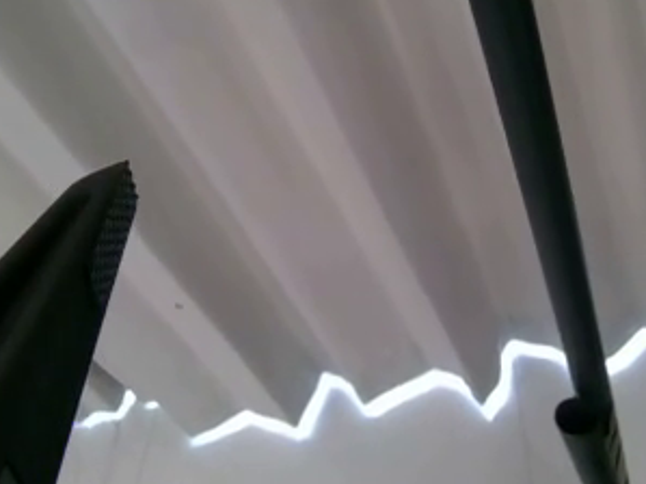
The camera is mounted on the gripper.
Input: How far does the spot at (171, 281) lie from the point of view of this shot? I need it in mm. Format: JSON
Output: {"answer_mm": 1166}
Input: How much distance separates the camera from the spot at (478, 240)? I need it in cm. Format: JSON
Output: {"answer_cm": 112}
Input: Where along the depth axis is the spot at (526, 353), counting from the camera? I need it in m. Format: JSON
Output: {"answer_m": 1.28}
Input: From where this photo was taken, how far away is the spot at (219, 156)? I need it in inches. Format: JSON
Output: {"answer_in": 39}
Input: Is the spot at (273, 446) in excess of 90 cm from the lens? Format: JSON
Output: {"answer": true}
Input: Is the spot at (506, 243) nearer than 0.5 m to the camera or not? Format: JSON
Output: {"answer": false}
